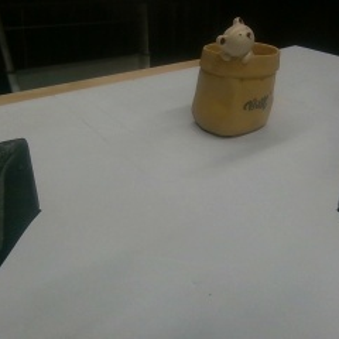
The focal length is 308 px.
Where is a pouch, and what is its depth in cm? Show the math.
Location: (235, 88)
Opposite edges: (197, 82), (271, 95)
Size in pixels = √((271 - 197)² + (95 - 82)²) = 75 px
Actual size ≈ 7.4 cm
Depth = focal length × actual size / size in pixels = 308 × 7.4 / 75 = 30.4 cm
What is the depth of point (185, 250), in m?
0.186
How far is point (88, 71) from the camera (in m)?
1.747
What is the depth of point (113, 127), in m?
0.327
